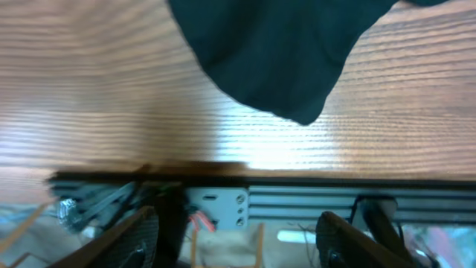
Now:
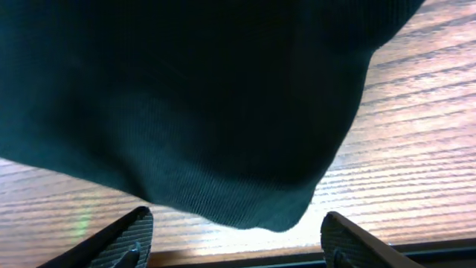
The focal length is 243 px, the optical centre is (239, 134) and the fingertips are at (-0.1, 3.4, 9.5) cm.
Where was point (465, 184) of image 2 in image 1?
[395, 134]
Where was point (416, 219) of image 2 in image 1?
[374, 157]
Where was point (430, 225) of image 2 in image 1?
[382, 164]
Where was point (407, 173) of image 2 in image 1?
[366, 121]
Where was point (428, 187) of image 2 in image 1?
[377, 133]
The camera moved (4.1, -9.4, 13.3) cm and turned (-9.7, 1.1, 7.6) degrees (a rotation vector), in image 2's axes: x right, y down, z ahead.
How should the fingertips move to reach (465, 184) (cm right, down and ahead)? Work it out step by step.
In image 1: (395, 134)
Lens distortion: small
With the camera's turn undone = (395, 134) rotated by (9.7, -1.1, -7.6) degrees = (388, 72)
Disparity in y = 72 - 184 = -112 px
Pixels from centre = 72 - 134 = -62 px
Depth = (focal length * move down - pixels from centre * move ahead) / disparity = (243 * (-9.4) - (-62) * 13.3) / (-112) = (-2284.2 - (-824.6)) / (-112) = -1459.6 / (-112) = 13.0 cm
Right of the camera ~ 12.3 cm
Down from the camera ~ 2.7 cm
From the fingertips = (right, down, depth) - fingertips = (12.3, 2.7, 13.0) - (-0.1, 3.4, 9.5) = (12.4, -0.7, 3.5) cm
Is that point where the fingertips would close? no
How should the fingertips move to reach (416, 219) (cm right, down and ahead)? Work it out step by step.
In image 1: (374, 157)
Lens distortion: small
With the camera's turn undone = (374, 157) rotated by (9.7, -1.1, -7.6) degrees = (368, 98)
Disparity in y = 98 - 219 = -121 px
Pixels from centre = 98 - 134 = -36 px
Depth = (focal length * move down - pixels from centre * move ahead) / disparity = (243 * (-9.4) - (-36) * 13.3) / (-121) = (-2284.2 - (-478.8)) / (-121) = -1805.4 / (-121) = 14.9 cm
Right of the camera ~ 11.1 cm
Down from the camera ~ 5.3 cm
From the fingertips = (right, down, depth) - fingertips = (11.1, 5.3, 14.9) - (-0.1, 3.4, 9.5) = (11.2, 1.9, 5.4) cm
Is that point where the fingertips would close? no
